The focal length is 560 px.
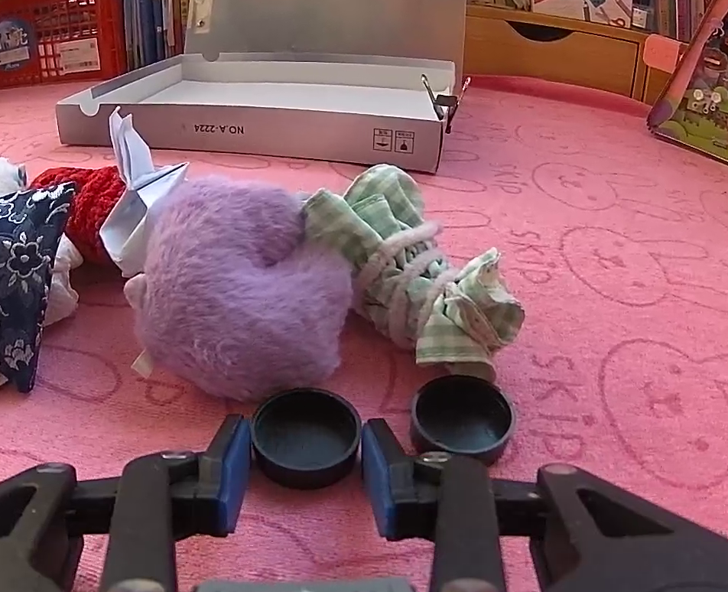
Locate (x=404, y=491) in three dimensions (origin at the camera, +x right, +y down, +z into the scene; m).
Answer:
(0.007, 0.034, 0.096)

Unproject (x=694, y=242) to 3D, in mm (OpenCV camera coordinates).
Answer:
(206, -32, 310)

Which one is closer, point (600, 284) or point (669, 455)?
point (669, 455)

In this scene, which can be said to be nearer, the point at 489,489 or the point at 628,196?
the point at 489,489

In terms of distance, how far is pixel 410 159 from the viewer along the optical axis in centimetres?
36.1

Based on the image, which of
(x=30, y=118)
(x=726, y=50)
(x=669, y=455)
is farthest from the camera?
(x=30, y=118)

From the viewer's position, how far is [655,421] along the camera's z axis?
188mm

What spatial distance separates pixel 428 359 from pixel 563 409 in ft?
0.180

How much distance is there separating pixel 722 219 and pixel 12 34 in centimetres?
83.5

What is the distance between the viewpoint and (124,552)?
0.063 metres

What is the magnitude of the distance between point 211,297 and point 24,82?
69.7 centimetres

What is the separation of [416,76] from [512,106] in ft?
0.331

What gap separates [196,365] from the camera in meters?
0.175

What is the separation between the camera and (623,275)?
27.2 cm

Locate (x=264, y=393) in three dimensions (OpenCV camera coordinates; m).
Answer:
(-0.032, 0.032, 0.182)

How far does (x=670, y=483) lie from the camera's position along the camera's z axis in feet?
0.538

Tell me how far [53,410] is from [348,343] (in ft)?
0.374

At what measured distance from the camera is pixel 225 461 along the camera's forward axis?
10.3cm

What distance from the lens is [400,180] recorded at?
0.729 feet

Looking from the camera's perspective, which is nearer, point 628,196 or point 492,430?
point 492,430

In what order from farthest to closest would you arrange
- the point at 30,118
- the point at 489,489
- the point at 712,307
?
the point at 30,118 > the point at 712,307 > the point at 489,489

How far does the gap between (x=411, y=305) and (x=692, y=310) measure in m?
0.156

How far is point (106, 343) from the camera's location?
21.0cm
